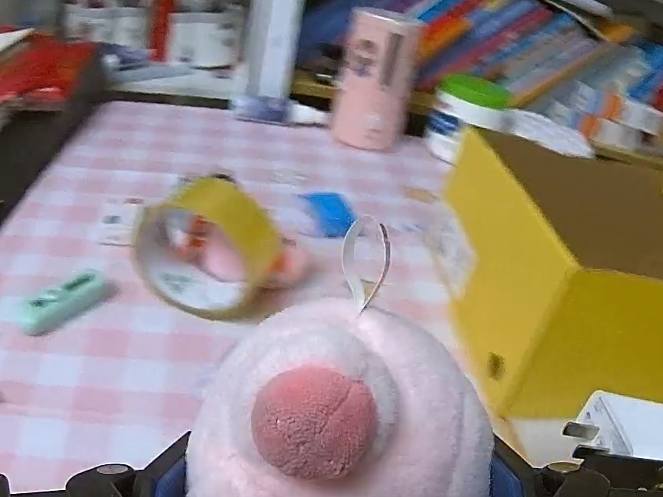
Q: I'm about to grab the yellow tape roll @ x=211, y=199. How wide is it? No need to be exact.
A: About 0.09 meters
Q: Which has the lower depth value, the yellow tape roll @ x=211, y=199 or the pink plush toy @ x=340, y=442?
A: The pink plush toy
